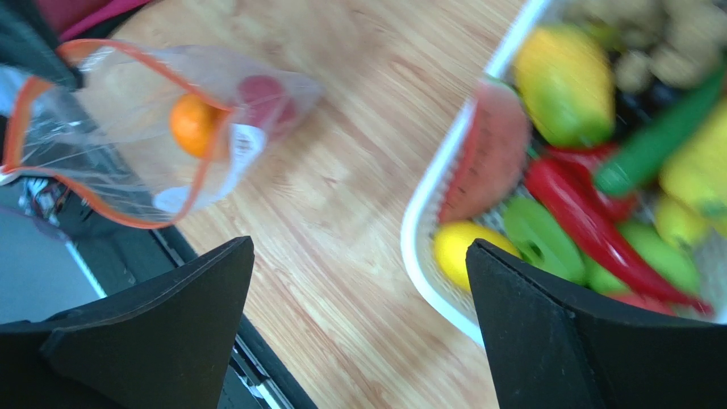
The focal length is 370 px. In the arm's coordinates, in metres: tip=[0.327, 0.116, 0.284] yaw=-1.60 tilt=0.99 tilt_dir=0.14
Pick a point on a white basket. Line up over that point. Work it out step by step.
White basket: at (450, 300)
Spot straight below the gripper: (411, 240)
Offset right in the image ≈ 0.033 m
Offset up in the image ≈ -0.052 m
Image right, in the arm's axes = (cos(yaw), sin(yaw)) = (cos(-1.60), sin(-1.60)) = (-0.029, -1.000)
Image up, in the arm's axes = (-sin(yaw), cos(yaw)) = (1.000, -0.029)
Move = offset right * image right + offset up * image up = 0.033 * (-0.029, -1.000) + (-0.052) * (1.000, -0.029) = (-0.053, -0.031) m
Target = tip + move = (0.327, 0.116) + (-0.053, -0.031) = (0.274, 0.085) m
Distance to move = sqrt((-0.053)^2 + (-0.031)^2) = 0.061 m
Lined up before the move (within 0.02 m)? 0.061 >= 0.02, so no
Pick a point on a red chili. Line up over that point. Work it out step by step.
Red chili: at (554, 186)
Spot straight below the gripper: (411, 240)
Offset right in the image ≈ 0.118 m
Offset up in the image ≈ 0.044 m
Image right, in the arm's axes = (cos(yaw), sin(yaw)) = (cos(-1.60), sin(-1.60)) = (-0.029, -1.000)
Image up, in the arm's axes = (-sin(yaw), cos(yaw)) = (1.000, -0.029)
Move = offset right * image right + offset up * image up = 0.118 * (-0.029, -1.000) + 0.044 * (1.000, -0.029) = (0.041, -0.119) m
Target = tip + move = (0.327, 0.116) + (0.041, -0.119) = (0.368, -0.003) m
Distance to move = sqrt(0.041^2 + (-0.119)^2) = 0.126 m
Lined up before the move (within 0.02 m)? 0.126 >= 0.02, so no
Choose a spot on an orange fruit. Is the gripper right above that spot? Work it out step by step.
Orange fruit: at (195, 117)
Spot straight below the gripper: (411, 240)
Offset right in the image ≈ -0.239 m
Offset up in the image ≈ 0.137 m
Image right, in the arm's axes = (cos(yaw), sin(yaw)) = (cos(-1.60), sin(-1.60)) = (-0.029, -1.000)
Image up, in the arm's axes = (-sin(yaw), cos(yaw)) = (1.000, -0.029)
Move = offset right * image right + offset up * image up = -0.239 * (-0.029, -1.000) + 0.137 * (1.000, -0.029) = (0.144, 0.235) m
Target = tip + move = (0.327, 0.116) + (0.144, 0.235) = (0.471, 0.351) m
Distance to move = sqrt(0.144^2 + 0.235^2) = 0.276 m
Lined up (within 0.02 m)? 0.276 >= 0.02, so no
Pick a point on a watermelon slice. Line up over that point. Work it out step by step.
Watermelon slice: at (493, 161)
Spot straight below the gripper: (411, 240)
Offset right in the image ≈ 0.073 m
Offset up in the image ≈ 0.072 m
Image right, in the arm's axes = (cos(yaw), sin(yaw)) = (cos(-1.60), sin(-1.60)) = (-0.029, -1.000)
Image up, in the arm's axes = (-sin(yaw), cos(yaw)) = (1.000, -0.029)
Move = offset right * image right + offset up * image up = 0.073 * (-0.029, -1.000) + 0.072 * (1.000, -0.029) = (0.070, -0.075) m
Target = tip + move = (0.327, 0.116) + (0.070, -0.075) = (0.397, 0.041) m
Distance to move = sqrt(0.070^2 + (-0.075)^2) = 0.103 m
Lined up before the move (within 0.02 m)? 0.103 >= 0.02, so no
